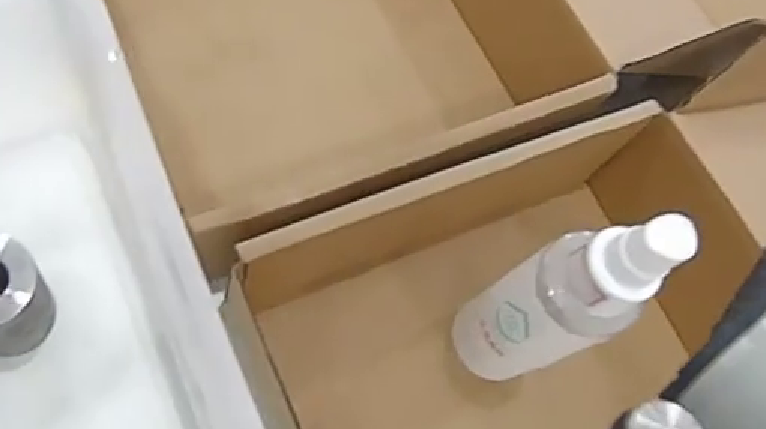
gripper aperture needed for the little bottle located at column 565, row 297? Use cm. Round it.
Looks like 4cm.

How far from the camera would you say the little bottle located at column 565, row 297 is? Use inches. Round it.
About 10in.

